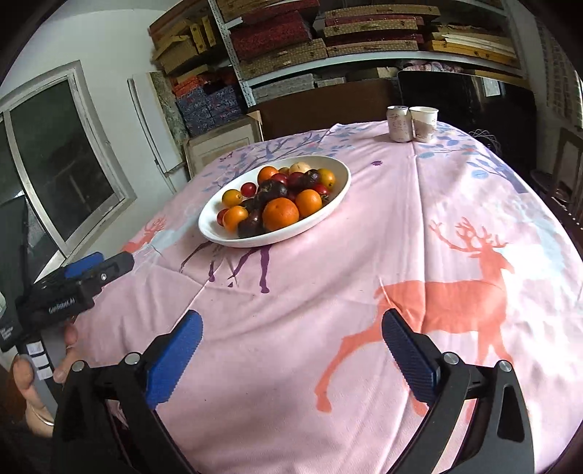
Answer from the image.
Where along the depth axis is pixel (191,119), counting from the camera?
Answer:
140.9 cm
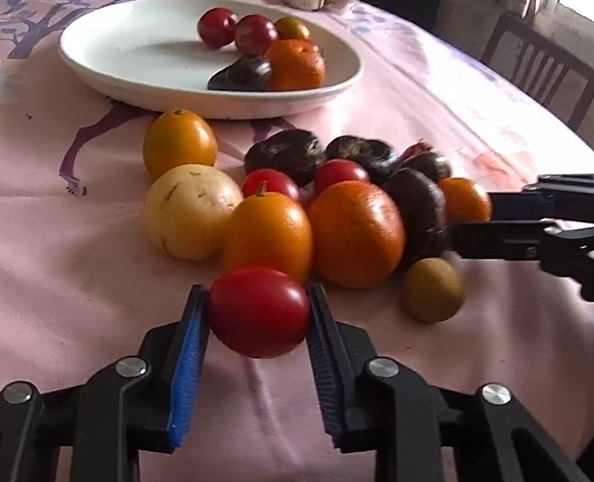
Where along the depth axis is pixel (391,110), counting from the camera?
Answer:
31.9 cm
